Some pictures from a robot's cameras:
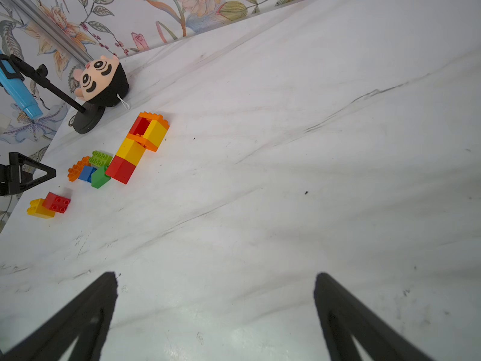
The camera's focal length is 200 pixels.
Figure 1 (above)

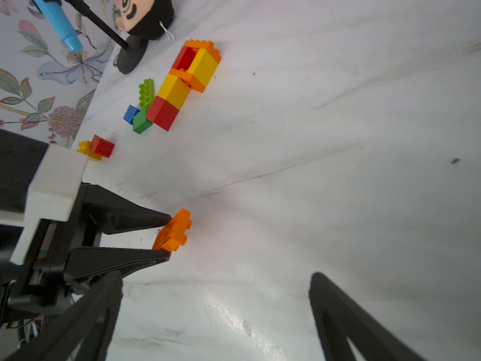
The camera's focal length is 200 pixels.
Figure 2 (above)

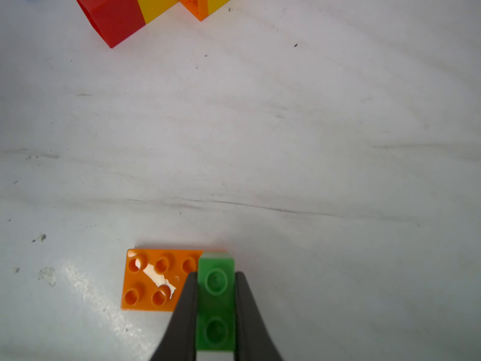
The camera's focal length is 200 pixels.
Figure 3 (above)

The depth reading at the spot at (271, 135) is 16 cm.
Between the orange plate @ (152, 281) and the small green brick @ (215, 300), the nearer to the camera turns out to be the small green brick.
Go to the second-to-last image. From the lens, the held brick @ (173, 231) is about 17 cm away.
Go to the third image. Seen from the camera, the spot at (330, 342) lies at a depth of 13 cm.
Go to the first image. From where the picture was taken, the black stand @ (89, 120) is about 48 cm away.
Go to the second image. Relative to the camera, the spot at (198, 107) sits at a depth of 30 cm.
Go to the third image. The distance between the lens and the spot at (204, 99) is 16 cm.
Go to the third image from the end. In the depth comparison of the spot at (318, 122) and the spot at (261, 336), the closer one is the spot at (261, 336).
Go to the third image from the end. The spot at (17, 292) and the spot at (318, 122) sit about 64 cm from each other.
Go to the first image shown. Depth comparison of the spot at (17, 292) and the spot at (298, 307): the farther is the spot at (17, 292).
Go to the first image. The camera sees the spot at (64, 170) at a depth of 47 cm.
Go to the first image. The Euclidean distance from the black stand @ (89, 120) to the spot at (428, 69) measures 66 cm.
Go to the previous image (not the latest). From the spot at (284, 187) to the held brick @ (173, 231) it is 11 cm.
